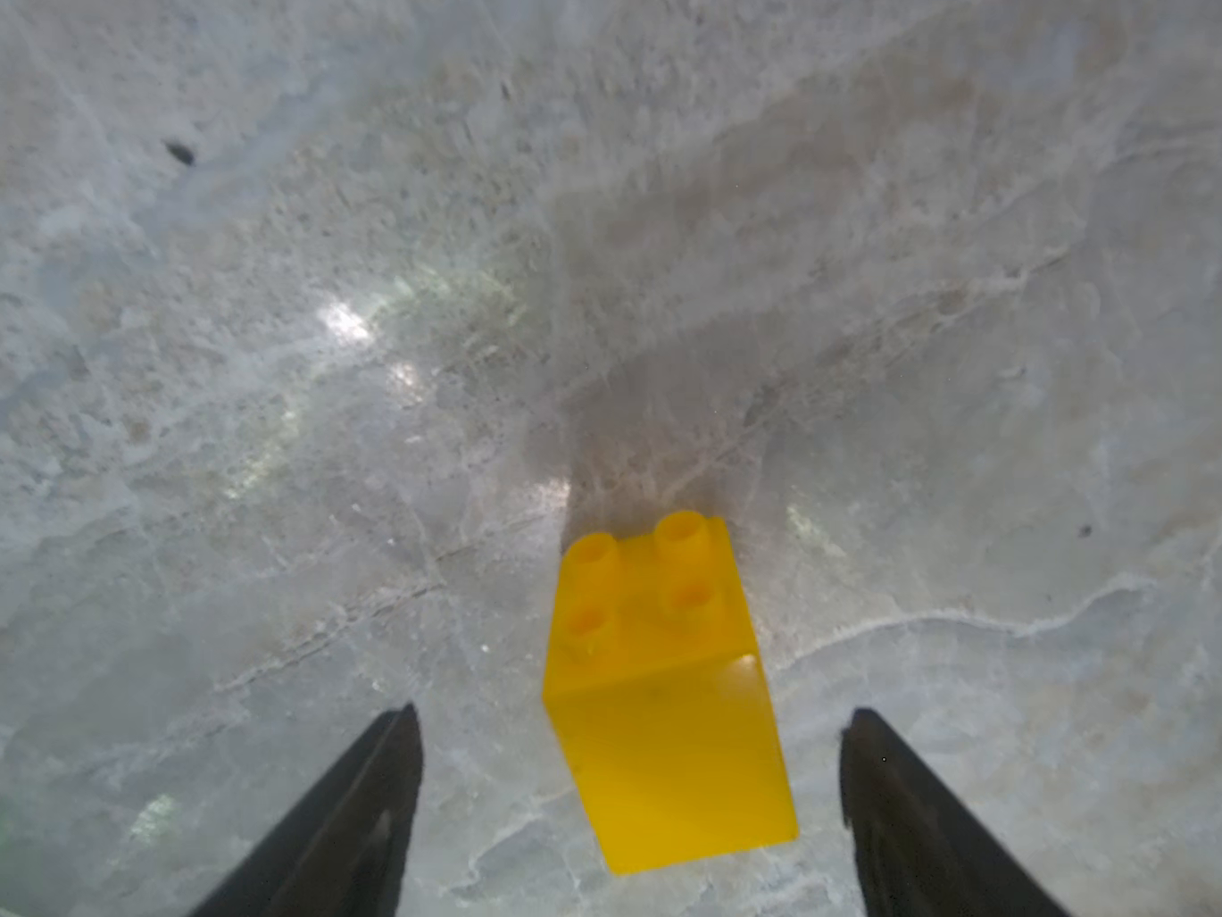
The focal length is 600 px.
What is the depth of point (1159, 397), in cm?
10.4
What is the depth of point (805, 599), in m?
0.12
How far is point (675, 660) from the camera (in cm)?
8.4
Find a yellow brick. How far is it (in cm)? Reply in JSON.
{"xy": [657, 703], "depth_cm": 8.6}
